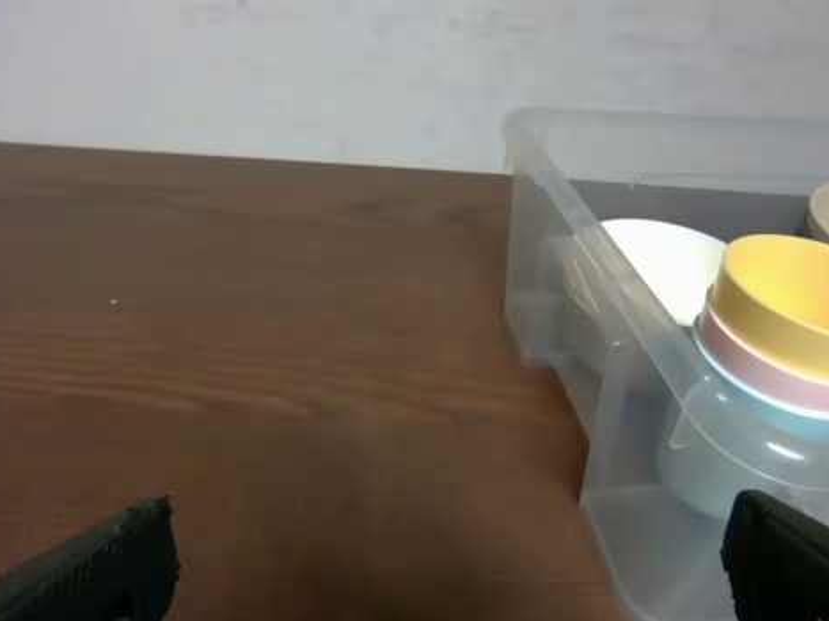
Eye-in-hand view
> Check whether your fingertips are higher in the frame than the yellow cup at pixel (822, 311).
no
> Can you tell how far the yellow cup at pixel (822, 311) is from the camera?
23.6 centimetres
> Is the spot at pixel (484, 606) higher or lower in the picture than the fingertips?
lower
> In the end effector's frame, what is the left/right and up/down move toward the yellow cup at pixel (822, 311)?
right by 15.9 centimetres, then down by 2.8 centimetres
